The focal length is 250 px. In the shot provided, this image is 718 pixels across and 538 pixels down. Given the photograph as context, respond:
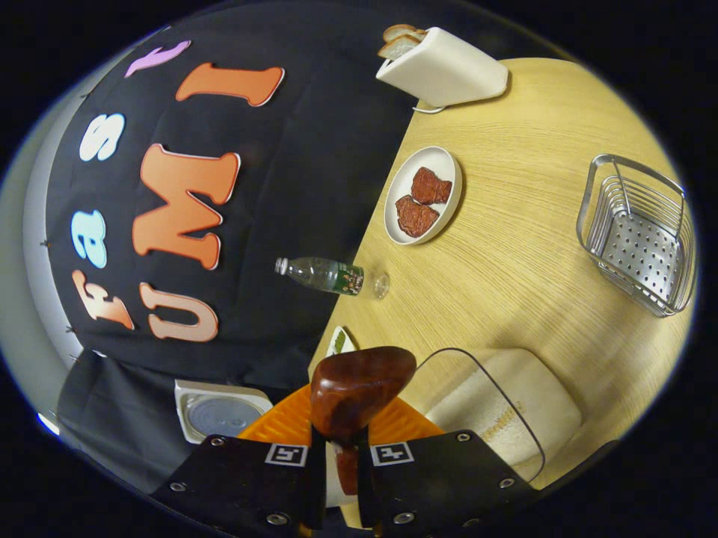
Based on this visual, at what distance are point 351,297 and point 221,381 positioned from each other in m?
0.897

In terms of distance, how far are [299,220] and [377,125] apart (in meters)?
0.368

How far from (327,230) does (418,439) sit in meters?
0.640

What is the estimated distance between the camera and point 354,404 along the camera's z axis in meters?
0.071

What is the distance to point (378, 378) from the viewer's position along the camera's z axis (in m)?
0.072

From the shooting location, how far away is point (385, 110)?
0.505m

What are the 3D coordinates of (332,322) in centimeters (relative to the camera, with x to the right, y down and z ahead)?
(-8.7, 20.3, 78.1)

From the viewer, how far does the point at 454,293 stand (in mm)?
313

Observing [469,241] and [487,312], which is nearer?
[487,312]

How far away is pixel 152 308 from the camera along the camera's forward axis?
624 mm

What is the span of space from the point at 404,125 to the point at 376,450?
714 mm

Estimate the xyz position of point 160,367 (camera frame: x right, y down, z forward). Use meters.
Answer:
(-0.922, 0.526, 0.745)

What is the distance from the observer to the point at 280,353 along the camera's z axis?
38.15 inches

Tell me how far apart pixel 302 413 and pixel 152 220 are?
70.8cm

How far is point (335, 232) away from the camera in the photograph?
67.7 centimetres

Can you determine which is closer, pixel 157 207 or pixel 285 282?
pixel 157 207

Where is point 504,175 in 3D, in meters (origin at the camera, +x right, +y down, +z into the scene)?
(0.193, -0.138, 0.249)

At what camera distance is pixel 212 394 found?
13.94 inches

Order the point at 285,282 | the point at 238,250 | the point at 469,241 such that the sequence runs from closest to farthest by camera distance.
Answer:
the point at 469,241 → the point at 238,250 → the point at 285,282

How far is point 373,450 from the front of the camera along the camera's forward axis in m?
0.063

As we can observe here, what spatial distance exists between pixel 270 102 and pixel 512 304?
0.668 m

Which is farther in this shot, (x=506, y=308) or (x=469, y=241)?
(x=469, y=241)

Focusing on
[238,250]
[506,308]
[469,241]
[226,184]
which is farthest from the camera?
[238,250]
